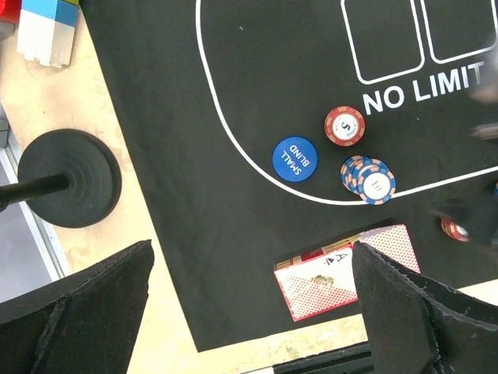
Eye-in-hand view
Is the blue disc at (x=293, y=155) further left than the gripper is? True or false? Answer: false
Tool tip moves 9 centimeters along its heading. Still short of the blue disc at (x=293, y=155) afterwards? True or false? Answer: true
